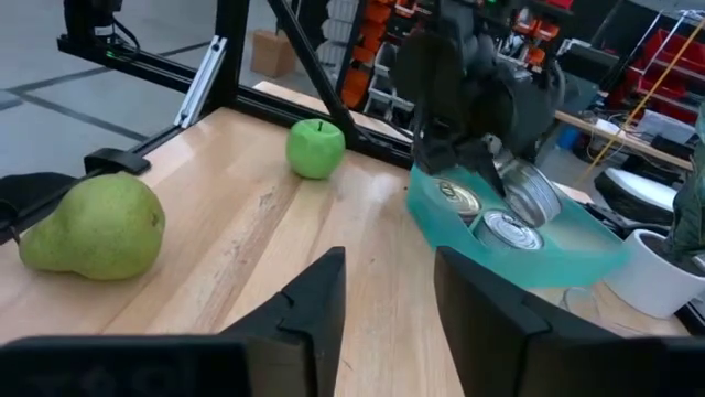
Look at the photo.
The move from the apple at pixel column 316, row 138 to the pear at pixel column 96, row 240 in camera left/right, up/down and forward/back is 13.1 centimetres left, 10.7 centimetres down and 21.0 centimetres back.
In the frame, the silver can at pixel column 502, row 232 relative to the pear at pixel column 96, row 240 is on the right.
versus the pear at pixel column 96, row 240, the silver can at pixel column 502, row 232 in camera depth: farther
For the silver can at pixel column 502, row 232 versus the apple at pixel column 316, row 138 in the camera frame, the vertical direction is down.
